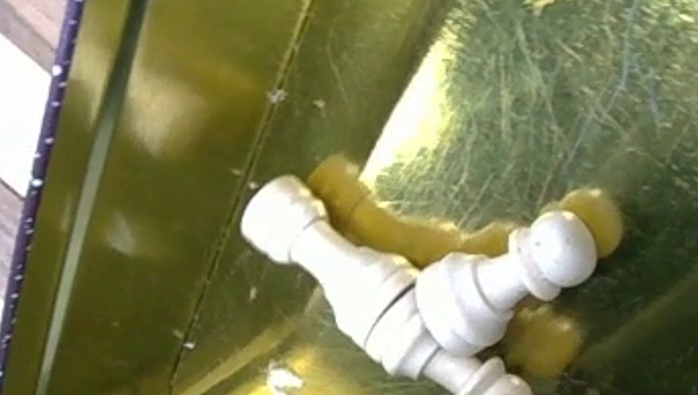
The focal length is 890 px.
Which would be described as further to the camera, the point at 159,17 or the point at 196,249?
the point at 196,249

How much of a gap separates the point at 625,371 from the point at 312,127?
6.8 cm

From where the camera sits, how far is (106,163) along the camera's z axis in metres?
0.13

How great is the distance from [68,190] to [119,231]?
0.02 m

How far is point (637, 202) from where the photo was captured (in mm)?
128

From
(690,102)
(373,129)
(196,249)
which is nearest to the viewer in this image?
(690,102)

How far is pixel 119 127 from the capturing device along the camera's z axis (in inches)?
5.10

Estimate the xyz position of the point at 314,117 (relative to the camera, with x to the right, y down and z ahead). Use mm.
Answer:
(-5, -13, 158)

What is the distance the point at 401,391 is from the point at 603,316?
0.05 metres

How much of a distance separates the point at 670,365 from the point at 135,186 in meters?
0.09

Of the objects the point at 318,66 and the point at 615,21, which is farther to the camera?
the point at 318,66

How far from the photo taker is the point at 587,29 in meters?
0.12

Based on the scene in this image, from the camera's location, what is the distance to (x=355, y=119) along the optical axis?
0.15m

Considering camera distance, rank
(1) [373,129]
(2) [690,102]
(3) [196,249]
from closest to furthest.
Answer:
(2) [690,102] → (1) [373,129] → (3) [196,249]

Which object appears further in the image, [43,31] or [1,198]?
[1,198]

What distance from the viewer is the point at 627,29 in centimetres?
12.2

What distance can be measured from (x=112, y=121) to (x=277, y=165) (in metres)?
0.04

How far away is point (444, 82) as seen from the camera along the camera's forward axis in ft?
0.46

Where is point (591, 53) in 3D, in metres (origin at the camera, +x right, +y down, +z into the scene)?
(0.035, -0.020, 0.126)

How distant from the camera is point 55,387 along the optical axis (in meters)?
0.16

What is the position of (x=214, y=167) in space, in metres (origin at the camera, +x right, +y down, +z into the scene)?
(-0.022, -0.005, 0.159)

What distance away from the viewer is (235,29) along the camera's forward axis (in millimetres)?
139
